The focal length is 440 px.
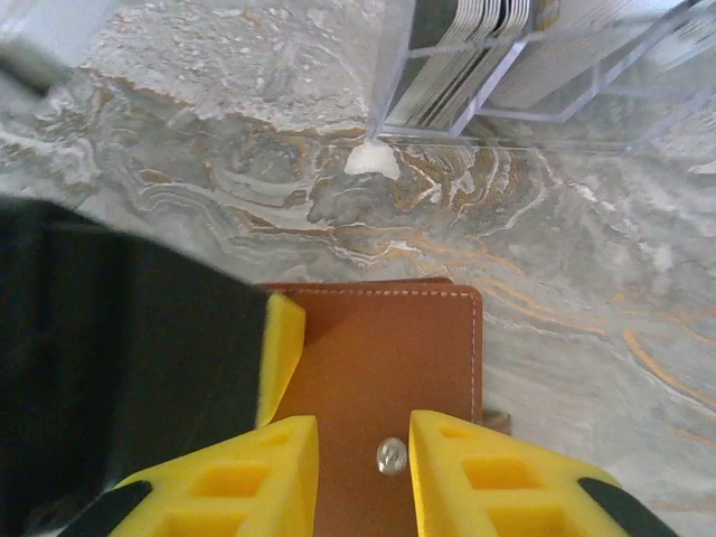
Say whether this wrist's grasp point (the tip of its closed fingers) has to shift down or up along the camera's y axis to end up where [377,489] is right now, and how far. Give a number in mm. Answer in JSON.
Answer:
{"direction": "down", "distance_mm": 29}

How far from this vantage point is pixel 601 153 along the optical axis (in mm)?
152

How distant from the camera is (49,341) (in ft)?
0.249

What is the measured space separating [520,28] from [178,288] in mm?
104

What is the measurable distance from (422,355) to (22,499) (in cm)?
9.8

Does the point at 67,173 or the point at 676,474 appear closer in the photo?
the point at 676,474

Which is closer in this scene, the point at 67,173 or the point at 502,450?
the point at 502,450

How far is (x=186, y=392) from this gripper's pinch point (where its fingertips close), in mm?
40

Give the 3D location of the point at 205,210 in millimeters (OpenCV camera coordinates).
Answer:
(-63, -24, 177)

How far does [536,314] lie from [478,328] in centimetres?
2.5

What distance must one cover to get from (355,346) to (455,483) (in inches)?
3.05

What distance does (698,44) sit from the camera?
0.115 m

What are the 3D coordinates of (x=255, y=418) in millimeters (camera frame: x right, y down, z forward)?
(-26, 38, 109)

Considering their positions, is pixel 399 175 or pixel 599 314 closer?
pixel 599 314

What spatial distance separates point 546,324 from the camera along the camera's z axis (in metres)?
0.142

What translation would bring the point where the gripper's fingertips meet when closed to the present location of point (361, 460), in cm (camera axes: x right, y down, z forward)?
(0.0, 2.2, 3.7)

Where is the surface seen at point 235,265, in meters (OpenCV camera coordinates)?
(-0.048, -0.001, 0.168)

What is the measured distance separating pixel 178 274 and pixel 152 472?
38mm

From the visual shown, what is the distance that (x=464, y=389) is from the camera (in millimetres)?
129

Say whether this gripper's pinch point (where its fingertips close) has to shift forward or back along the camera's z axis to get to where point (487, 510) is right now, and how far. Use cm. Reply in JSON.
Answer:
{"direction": "back", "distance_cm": 3.6}

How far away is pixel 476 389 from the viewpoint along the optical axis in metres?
0.129

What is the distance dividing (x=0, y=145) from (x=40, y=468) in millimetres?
198

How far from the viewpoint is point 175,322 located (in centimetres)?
9.1

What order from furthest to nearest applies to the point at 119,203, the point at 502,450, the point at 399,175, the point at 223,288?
the point at 119,203 → the point at 399,175 → the point at 223,288 → the point at 502,450

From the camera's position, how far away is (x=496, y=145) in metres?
0.160

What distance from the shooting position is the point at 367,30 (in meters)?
0.184

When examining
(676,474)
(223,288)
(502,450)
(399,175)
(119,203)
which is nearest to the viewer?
(502,450)
